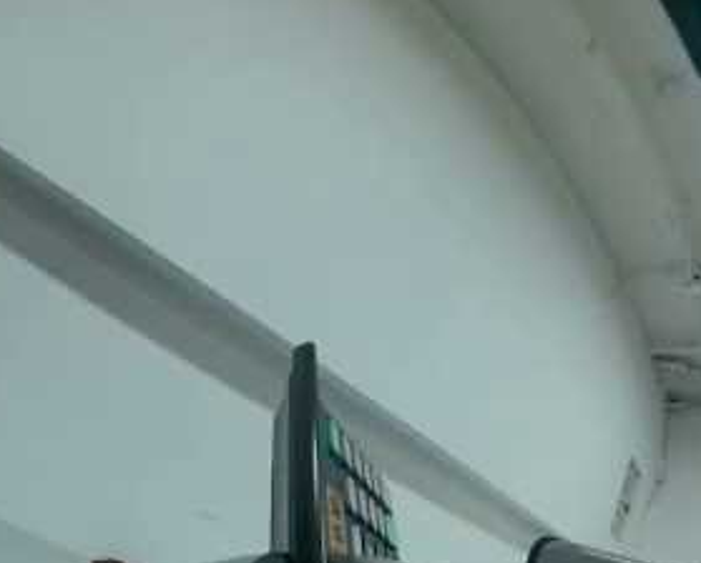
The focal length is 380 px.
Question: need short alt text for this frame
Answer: Keypad device seen edge-on against a pale wall.

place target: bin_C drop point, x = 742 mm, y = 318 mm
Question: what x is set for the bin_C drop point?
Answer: The x value for the bin_C drop point is 742 mm.

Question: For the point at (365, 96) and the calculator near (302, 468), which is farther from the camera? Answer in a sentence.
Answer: Ranking the point at (365, 96) and the calculator near (302, 468) by depth, the farther comes out as the point at (365, 96).

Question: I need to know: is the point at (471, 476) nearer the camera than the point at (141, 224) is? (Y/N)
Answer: N.

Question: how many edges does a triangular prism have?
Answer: A triangular prism has 9 edges.

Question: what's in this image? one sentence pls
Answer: A tilted, upward-looking view of a dark device with a keypad, seen nearly edge-on, in front of a pale wall crossed by a grey diagonal band.

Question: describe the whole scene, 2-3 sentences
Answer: The camera is tilted and looks up at a large pale wall, with a grey band running diagonally from the left edge down to the lower right. A dark device with rows of mostly light keys and some green ones stands near the bottom center, seen almost from the side. A whitish ceiling or overhang with some fittings runs along the right, and a rounded dark-rimmed end of something pokes in at the bottom right.

